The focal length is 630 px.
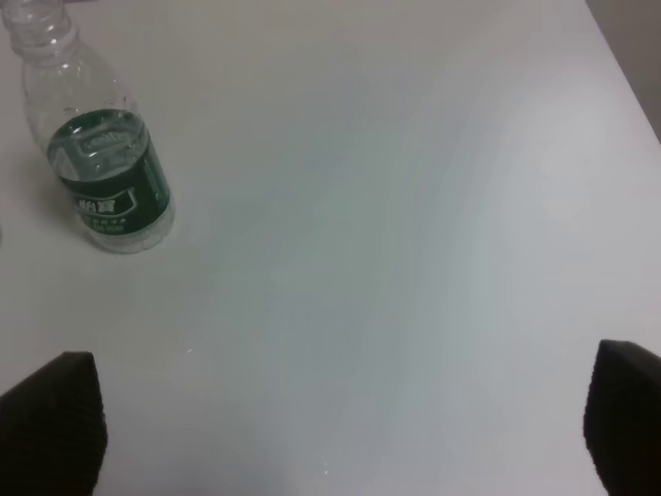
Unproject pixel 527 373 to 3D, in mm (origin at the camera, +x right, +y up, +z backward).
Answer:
(119, -77, -388)

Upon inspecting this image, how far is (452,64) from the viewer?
22.25 inches

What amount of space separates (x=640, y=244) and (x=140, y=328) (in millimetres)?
348

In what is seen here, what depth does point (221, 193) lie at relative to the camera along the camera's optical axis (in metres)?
0.462

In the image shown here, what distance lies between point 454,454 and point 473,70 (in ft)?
1.138

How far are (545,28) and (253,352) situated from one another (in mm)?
432

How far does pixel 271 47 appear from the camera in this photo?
1.866 ft

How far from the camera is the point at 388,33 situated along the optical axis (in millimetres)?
591

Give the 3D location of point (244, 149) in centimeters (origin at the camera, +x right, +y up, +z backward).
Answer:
(-6.9, 7.7, -49.0)

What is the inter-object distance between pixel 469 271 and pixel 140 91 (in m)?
0.305

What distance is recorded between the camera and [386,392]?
376mm

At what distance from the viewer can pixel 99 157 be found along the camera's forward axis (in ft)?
1.167

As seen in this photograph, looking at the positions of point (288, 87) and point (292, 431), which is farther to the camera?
point (288, 87)

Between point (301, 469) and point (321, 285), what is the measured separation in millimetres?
121

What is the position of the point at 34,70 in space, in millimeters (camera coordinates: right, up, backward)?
(-151, 90, -321)

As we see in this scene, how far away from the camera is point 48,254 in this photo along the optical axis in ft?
1.390

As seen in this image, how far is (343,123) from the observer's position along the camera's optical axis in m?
0.513

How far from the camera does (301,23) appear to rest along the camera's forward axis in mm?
593

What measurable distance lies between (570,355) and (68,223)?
1.135 ft

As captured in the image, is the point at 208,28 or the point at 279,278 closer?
the point at 279,278
